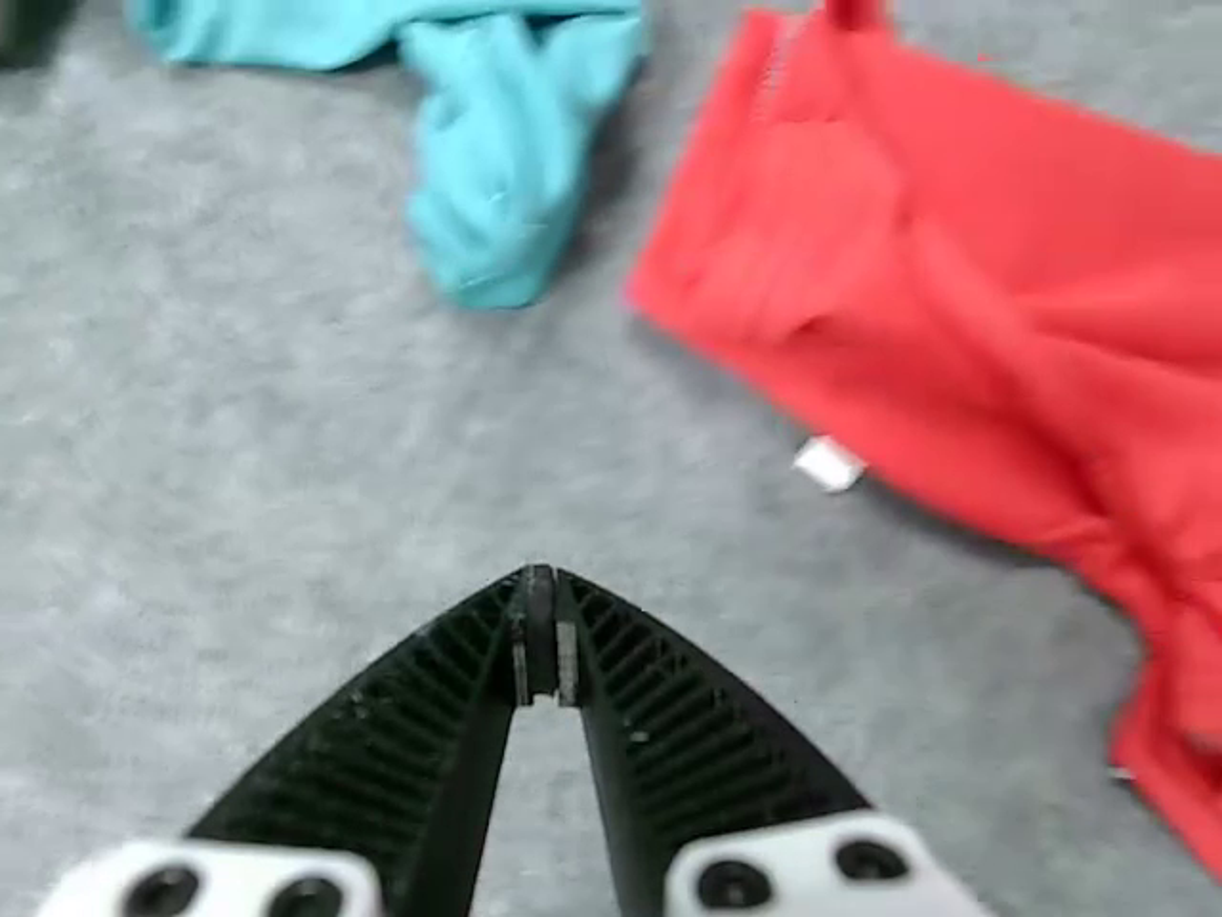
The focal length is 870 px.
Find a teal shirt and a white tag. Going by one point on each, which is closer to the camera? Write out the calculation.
Teal shirt: at (506, 155), depth: about 20.1 cm
White tag: at (825, 465), depth: about 24.6 cm
Compare the depths: 20.1 < 24.6
Closer: teal shirt
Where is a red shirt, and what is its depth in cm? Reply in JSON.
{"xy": [955, 287], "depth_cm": 22.4}
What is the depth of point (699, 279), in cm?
23.3
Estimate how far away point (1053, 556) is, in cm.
24.7
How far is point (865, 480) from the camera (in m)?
0.248
